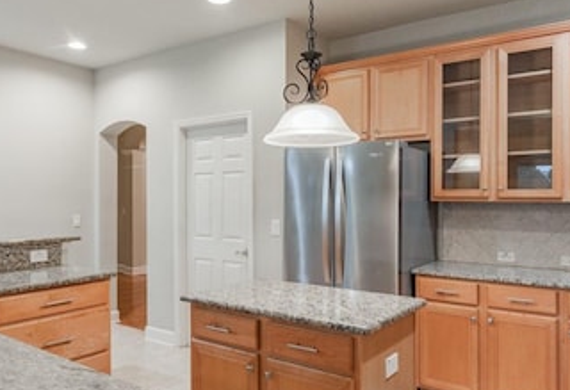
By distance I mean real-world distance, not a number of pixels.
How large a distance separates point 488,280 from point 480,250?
25.3 inches

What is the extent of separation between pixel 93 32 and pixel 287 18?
66.2 inches

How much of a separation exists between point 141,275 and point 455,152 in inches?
216

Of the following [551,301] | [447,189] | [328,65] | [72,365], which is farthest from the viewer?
[328,65]

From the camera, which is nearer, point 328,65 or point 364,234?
point 364,234

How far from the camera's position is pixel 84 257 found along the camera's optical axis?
5.24 meters

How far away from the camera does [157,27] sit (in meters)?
4.11

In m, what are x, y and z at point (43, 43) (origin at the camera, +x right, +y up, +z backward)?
(-2.25, 1.40, -4.43)

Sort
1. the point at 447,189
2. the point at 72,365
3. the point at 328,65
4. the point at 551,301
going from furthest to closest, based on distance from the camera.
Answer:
the point at 328,65, the point at 447,189, the point at 551,301, the point at 72,365

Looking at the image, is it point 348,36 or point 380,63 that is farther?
point 348,36

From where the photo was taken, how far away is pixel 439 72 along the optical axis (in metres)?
3.62

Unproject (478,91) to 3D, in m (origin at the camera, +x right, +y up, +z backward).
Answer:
(1.29, 0.70, -3.55)

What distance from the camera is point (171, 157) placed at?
4.66 metres

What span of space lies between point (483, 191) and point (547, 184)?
0.37m

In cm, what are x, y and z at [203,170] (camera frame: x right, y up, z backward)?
(-77, 23, -457)

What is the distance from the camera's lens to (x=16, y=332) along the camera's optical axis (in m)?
2.40

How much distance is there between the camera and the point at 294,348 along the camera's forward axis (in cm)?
207

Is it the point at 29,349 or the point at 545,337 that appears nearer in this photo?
the point at 29,349

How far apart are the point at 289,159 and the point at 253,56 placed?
103 cm

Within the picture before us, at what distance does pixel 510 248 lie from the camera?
371cm

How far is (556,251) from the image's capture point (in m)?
3.57

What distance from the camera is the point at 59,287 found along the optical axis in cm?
260

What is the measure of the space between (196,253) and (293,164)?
1500 millimetres
